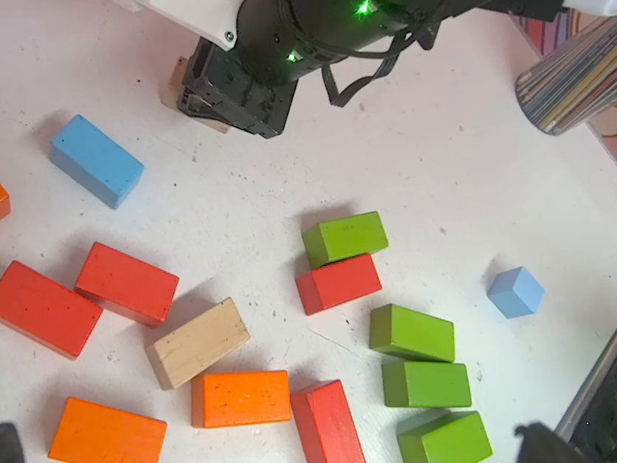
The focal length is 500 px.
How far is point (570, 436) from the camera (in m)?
0.435
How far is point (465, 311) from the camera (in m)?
0.445
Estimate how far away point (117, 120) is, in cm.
38.2
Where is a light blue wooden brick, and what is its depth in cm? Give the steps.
Pixel: (85, 151)
Edges: (59, 133), (132, 190)
Span in the image = √((132 − 59)² + (190 − 133)²) = 93 px
True span ≈ 6.1 cm
Distance = focal length × true span / span in the image = 500 × 6.1 / 93 = 32.8 cm
